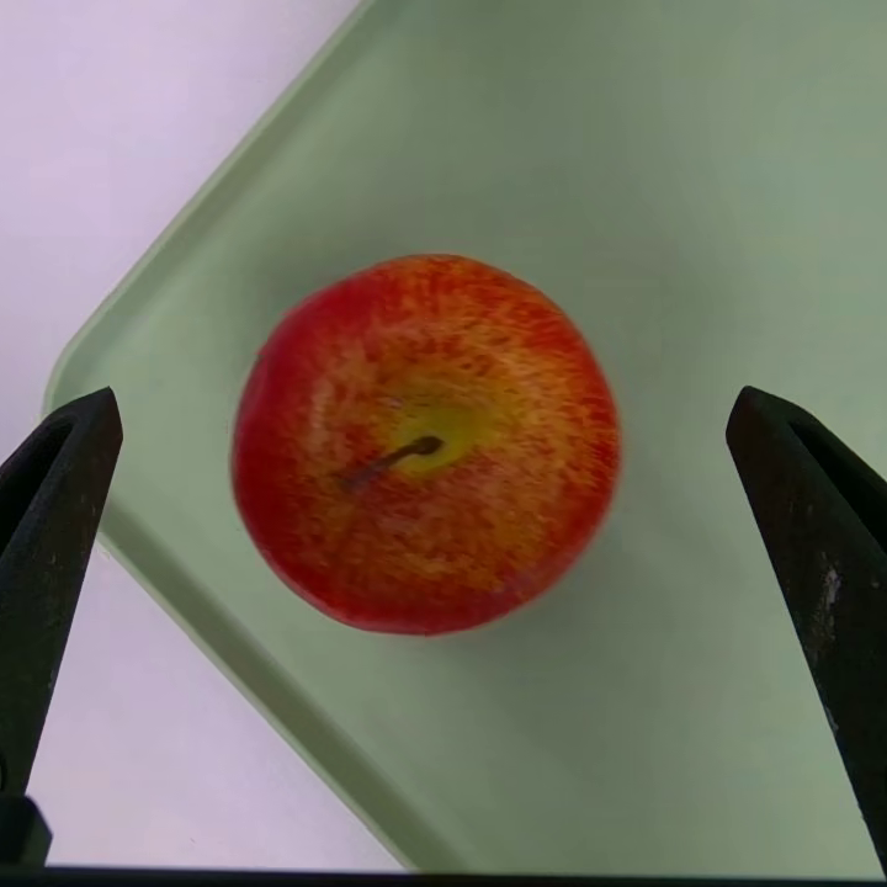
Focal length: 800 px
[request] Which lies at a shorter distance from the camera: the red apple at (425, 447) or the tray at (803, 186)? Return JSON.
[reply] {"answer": "red apple"}
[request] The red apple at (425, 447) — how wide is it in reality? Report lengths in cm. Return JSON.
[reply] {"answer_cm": 7.0}
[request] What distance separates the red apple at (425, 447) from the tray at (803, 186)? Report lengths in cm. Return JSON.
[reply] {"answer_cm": 12.2}
